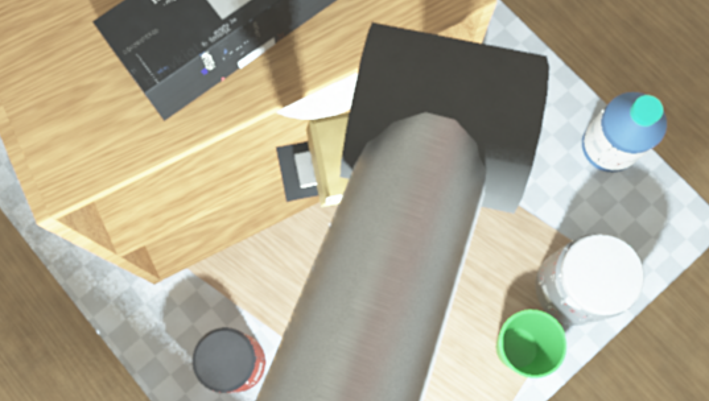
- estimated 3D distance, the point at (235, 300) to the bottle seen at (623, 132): 18.9 in.
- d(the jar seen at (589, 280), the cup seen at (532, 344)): 5.6 in.
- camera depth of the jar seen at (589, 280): 35.1 in.
